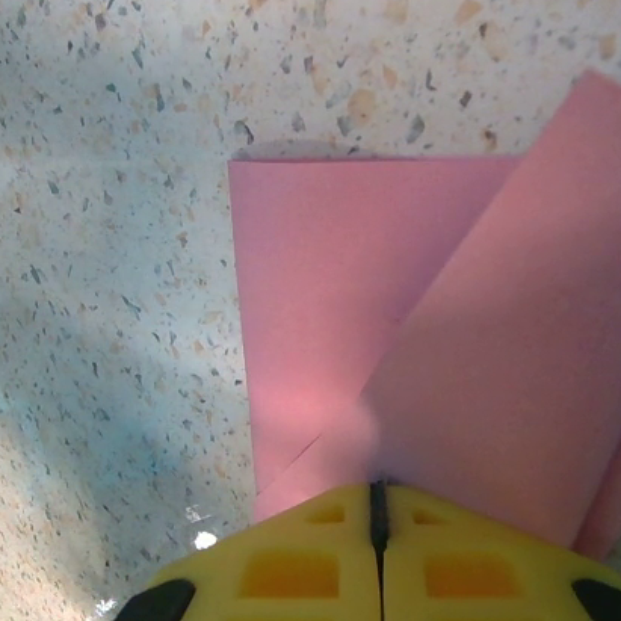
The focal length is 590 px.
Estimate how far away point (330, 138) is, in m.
0.084
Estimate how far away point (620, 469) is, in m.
0.069
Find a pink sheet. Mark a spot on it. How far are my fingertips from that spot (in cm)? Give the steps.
Where the fingertips would meet: at (382, 517), depth ≈ 9.3 cm
Pink sheet: at (497, 401), depth ≈ 7.5 cm
Forward = object depth - fingertip depth = 7.5 - 9.3 = -1.8 cm
Right of the fingertips ≈ 1.4 cm
Down from the fingertips ≈ -2.1 cm
Distance = sqrt(forward^2 + right^2 + down^2) = sqrt((-1.8)^2 + 1.4^2 + (-2.1)^2) = 3.1 cm
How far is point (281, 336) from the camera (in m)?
0.098
